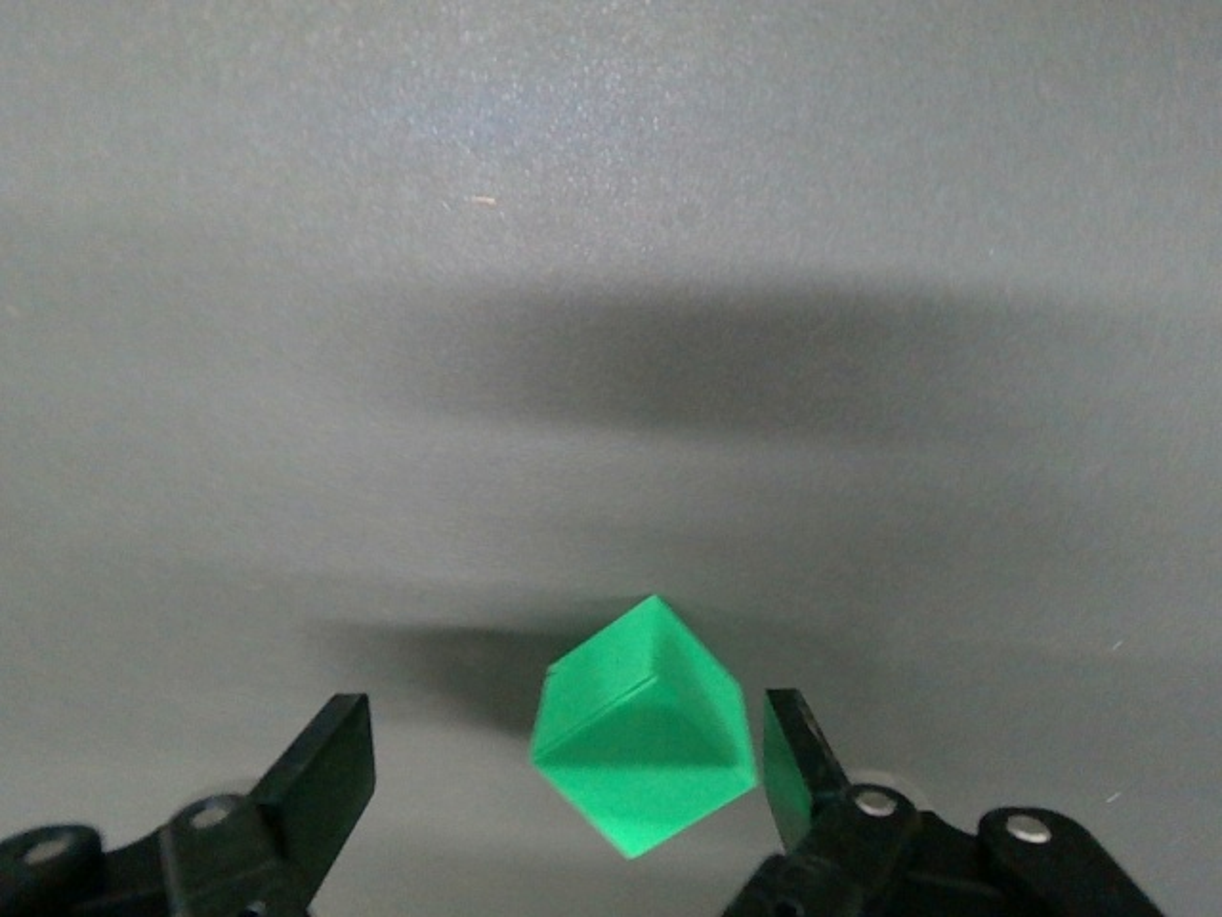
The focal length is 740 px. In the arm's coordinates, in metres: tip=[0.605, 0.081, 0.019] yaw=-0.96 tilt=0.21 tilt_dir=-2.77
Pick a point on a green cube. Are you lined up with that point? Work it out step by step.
Green cube: at (642, 736)
Where the gripper would land: (570, 746)
Offset right in the image ≈ 0.016 m
Offset up in the image ≈ 0.013 m
Image right, in the arm's axes = (cos(yaw), sin(yaw)) = (cos(-0.96), sin(-0.96)) = (0.574, -0.819)
Image up, in the arm's axes = (-sin(yaw), cos(yaw)) = (0.819, 0.574)
Move = offset right × image right + offset up × image up = 0.016 × (0.574, -0.819) + 0.013 × (0.819, 0.574) = (0.020, -0.006) m
New position = tip + move = (0.605, 0.081) + (0.020, -0.006) = (0.625, 0.075) m
Length of the move = √(0.020² + (-0.006)²) = 0.021 m
Lined up (within 0.02 m)? 0.021 ≥ 0.02, so no
